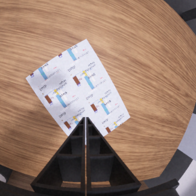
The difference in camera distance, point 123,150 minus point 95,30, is 11.5 cm.
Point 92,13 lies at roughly 28.5 cm from the camera.
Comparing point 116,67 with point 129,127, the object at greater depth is point 129,127.
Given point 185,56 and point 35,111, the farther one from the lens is point 185,56.
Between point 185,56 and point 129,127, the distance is 46.6 cm.
